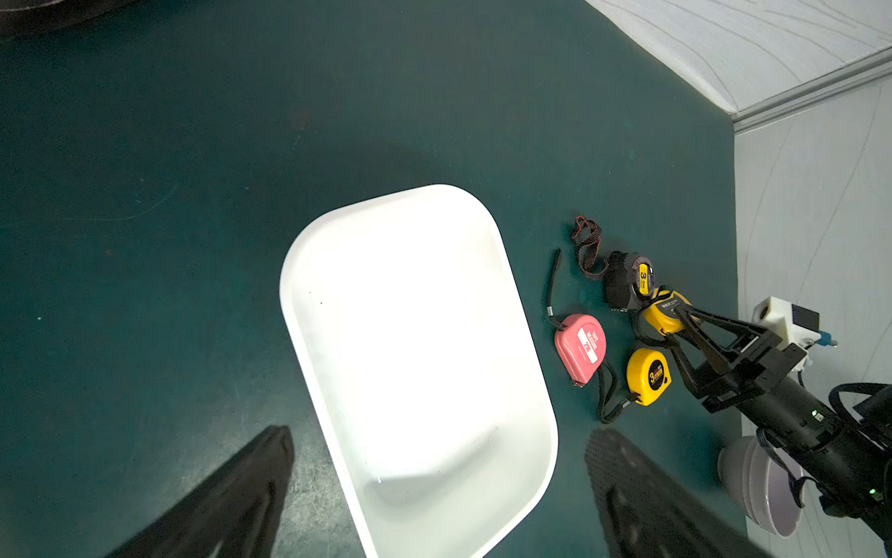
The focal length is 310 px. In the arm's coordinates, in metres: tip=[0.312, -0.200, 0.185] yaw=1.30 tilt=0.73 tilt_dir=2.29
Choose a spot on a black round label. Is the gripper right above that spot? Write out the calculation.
Black round label: pixel (655, 376)
Spot straight below the gripper: (346, 365)
Offset right in the picture ≈ 0.359 m
Offset up in the picture ≈ -0.035 m
Picture right, in the arm's axes = (cos(yaw), sin(yaw)) = (cos(1.30), sin(1.30)) = (0.267, 0.964)
Picture up, in the arm's axes = (-sin(yaw), cos(yaw)) = (-0.964, 0.267)
Move = offset right * picture right + offset up * picture up = 0.359 * (0.267, 0.964) + (-0.035) * (-0.964, 0.267) = (0.130, 0.337) m
Target = tip + move = (0.312, -0.200) + (0.130, 0.337) = (0.442, 0.137) m
Length of the move = sqrt(0.130^2 + 0.337^2) = 0.361 m
Lined up (within 0.02 m)? 0.361 >= 0.02, so no
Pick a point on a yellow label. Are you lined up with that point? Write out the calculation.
Yellow label: pixel (642, 266)
Spot straight below the gripper: (346, 365)
Offset right in the picture ≈ 0.328 m
Offset up in the picture ≈ 0.088 m
Picture right, in the arm's axes = (cos(yaw), sin(yaw)) = (cos(1.30), sin(1.30)) = (0.267, 0.964)
Picture up, in the arm's axes = (-sin(yaw), cos(yaw)) = (-0.964, 0.267)
Move = offset right * picture right + offset up * picture up = 0.328 * (0.267, 0.964) + 0.088 * (-0.964, 0.267) = (0.003, 0.340) m
Target = tip + move = (0.312, -0.200) + (0.003, 0.340) = (0.315, 0.140) m
Length of the move = sqrt(0.003^2 + 0.340^2) = 0.340 m
Lined up (within 0.02 m)? 0.340 >= 0.02, so no
